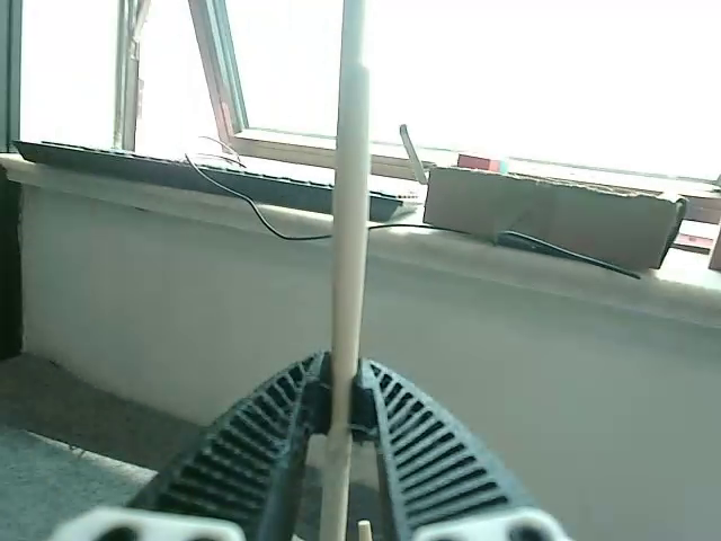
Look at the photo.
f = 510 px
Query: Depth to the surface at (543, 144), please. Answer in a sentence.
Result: Its depth is about 72.1 cm.
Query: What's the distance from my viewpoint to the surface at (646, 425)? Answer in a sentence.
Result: I'd say 40.3 cm.
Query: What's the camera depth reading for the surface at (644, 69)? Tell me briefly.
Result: Around 64.0 cm.
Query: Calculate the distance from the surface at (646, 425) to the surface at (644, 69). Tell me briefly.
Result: ~46.2 cm
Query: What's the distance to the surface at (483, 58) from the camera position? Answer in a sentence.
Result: It's 71.2 cm away.
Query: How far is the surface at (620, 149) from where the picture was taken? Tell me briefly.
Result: 68.4 cm or so.
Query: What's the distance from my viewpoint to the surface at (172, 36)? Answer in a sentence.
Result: The depth is 77.3 cm.
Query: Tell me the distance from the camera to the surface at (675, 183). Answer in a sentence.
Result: The depth is 66.5 cm.
